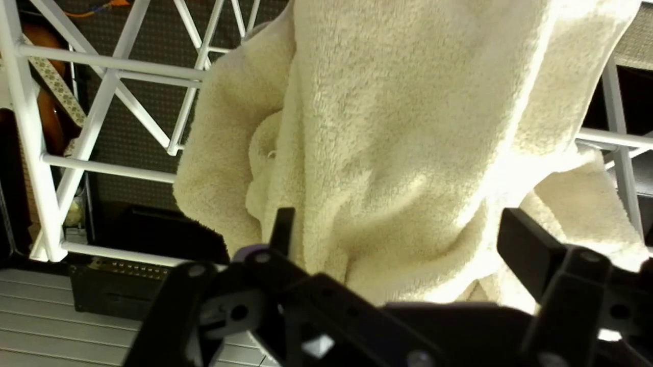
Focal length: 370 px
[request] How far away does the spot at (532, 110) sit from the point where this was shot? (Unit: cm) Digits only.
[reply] 31.2
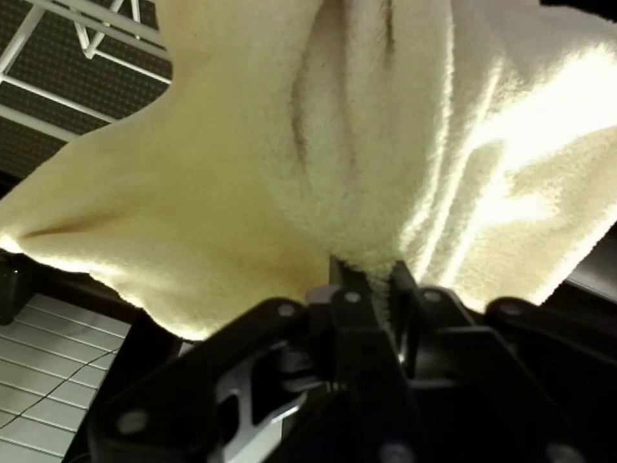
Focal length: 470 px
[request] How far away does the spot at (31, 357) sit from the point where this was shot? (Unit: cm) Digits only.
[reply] 129.7
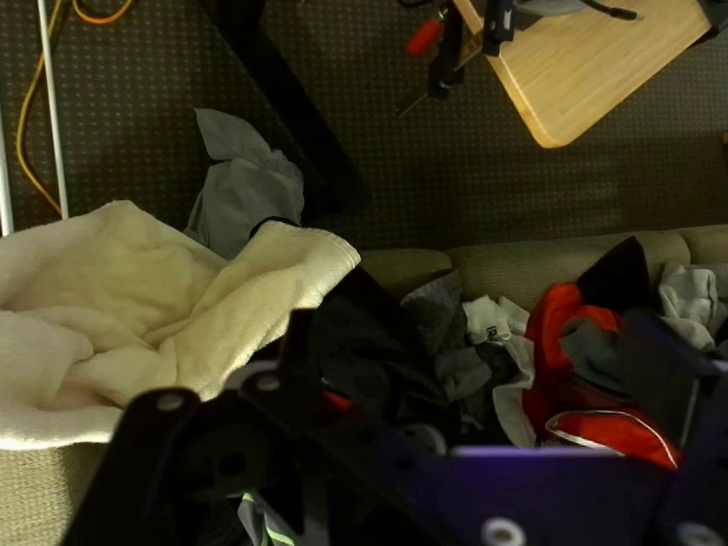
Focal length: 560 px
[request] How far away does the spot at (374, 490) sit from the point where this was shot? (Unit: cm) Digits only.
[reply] 8.0
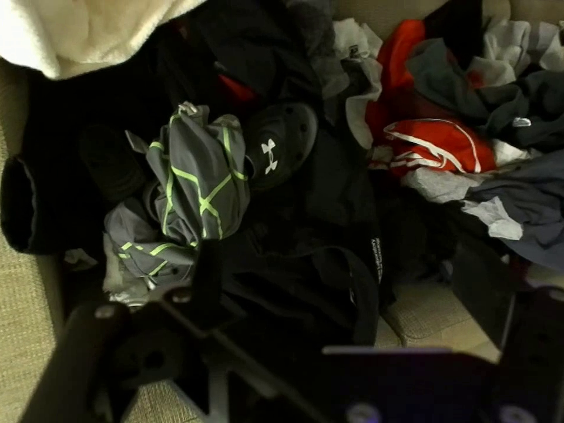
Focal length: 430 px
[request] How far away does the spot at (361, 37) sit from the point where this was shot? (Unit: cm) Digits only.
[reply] 86.9
